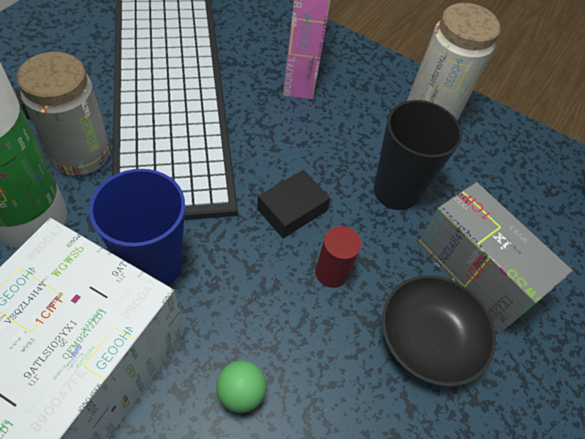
* **real distance the ball located at (240, 386) to the cup located at (406, 164):** 26.1 centimeters
* **camera depth of the ball located at (240, 386):** 43.5 centimeters
* **real distance the box located at (292, 203) to the spot at pixel (556, 298):** 29.5 centimeters
* **the spot at pixel (455, 231) camera range:** 51.1 centimeters
* **range the spot at pixel (166, 93) to the spot at pixel (214, 101):** 5.9 centimeters
* **the cup located at (406, 164) z distance from camera:** 52.1 centimeters
* **the box located at (292, 203) range from camera:** 55.7 centimeters
